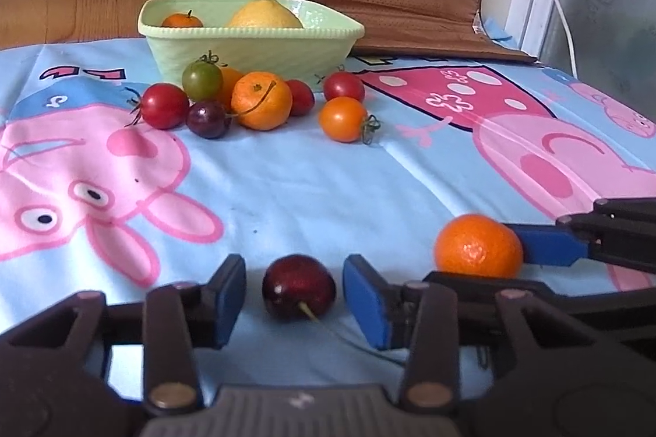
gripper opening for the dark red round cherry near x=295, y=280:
2.5cm.
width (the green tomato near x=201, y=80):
2.5cm.
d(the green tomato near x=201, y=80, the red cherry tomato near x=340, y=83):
9.9cm.
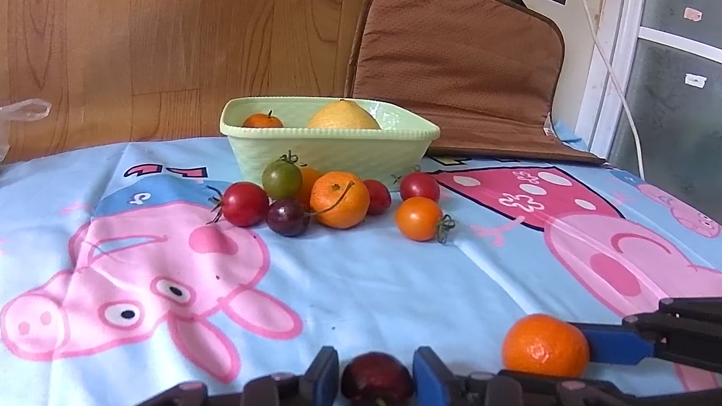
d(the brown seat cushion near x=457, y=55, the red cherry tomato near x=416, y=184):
35.0cm.
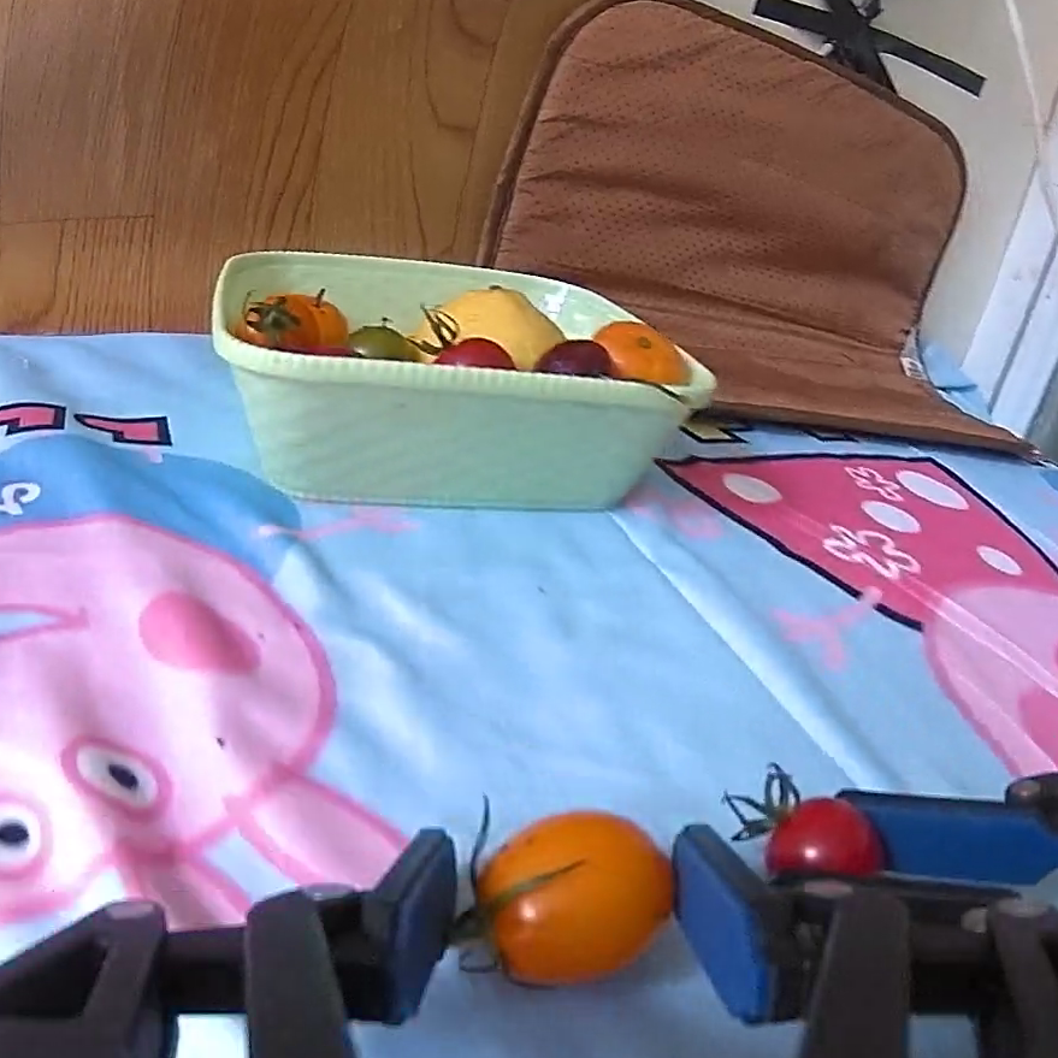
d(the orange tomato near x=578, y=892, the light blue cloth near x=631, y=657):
11.0cm.
